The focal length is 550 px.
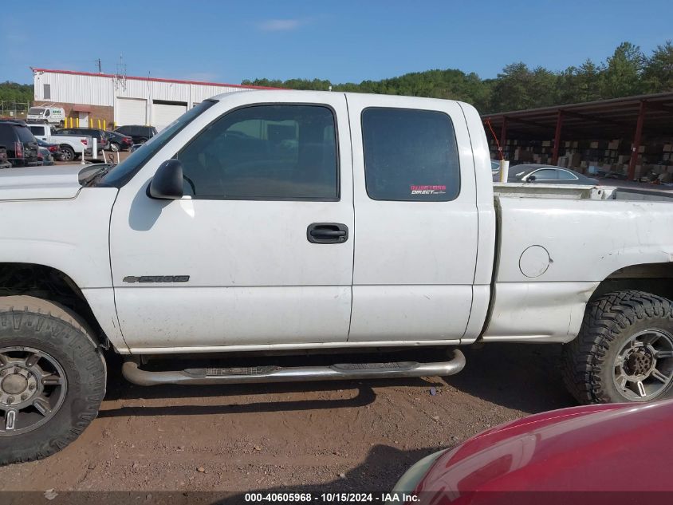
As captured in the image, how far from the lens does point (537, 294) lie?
3.54 meters

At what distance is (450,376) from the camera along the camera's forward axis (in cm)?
450

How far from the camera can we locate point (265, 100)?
333cm

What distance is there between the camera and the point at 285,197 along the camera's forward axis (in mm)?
3226

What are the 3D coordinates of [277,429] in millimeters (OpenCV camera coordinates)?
(-385, 1163, 3584)

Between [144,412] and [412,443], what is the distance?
71.2 inches

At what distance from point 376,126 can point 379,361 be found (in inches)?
72.7

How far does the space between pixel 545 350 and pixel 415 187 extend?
2.75 metres

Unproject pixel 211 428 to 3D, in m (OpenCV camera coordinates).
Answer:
(-0.81, 1.14, 3.56)

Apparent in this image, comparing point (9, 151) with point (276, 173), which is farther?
point (9, 151)

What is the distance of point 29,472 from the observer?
3044 millimetres

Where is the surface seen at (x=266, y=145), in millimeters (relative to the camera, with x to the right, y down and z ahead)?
(-423, -647, 3304)

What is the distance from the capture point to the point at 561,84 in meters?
55.5

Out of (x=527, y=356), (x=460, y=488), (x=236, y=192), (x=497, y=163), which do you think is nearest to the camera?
(x=460, y=488)

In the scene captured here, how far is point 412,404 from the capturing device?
400 cm

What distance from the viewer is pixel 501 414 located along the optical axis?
3903mm

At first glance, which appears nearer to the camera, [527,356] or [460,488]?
[460,488]

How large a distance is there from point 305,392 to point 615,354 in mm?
2189

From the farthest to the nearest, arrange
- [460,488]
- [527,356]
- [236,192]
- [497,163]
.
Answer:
[497,163] > [527,356] > [236,192] > [460,488]

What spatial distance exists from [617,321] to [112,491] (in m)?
3.28

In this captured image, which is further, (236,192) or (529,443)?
(236,192)

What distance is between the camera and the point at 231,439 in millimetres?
3429

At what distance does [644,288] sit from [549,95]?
5893cm
